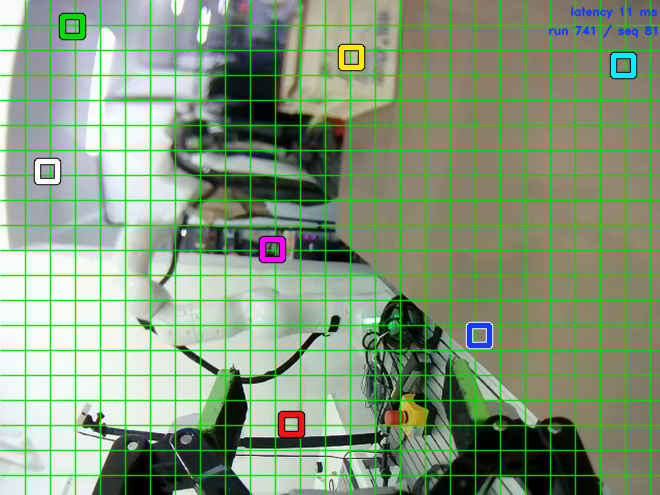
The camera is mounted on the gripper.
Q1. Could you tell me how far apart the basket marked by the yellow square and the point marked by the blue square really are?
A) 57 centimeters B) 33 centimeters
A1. A

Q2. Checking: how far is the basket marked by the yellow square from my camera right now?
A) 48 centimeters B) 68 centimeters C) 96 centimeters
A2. B

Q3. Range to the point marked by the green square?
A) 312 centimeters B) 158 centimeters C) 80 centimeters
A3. B

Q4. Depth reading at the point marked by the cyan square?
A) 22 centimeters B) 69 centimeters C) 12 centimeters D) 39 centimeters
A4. A

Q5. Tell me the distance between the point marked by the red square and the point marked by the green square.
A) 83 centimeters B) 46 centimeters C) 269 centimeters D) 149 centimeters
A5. C

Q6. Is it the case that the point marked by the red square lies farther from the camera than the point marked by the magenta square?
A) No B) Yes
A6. A

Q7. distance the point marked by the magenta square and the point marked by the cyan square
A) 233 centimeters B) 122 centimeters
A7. A

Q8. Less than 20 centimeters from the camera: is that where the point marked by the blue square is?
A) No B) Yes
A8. A

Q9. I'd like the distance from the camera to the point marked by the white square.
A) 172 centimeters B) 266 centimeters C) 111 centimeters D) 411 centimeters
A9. A

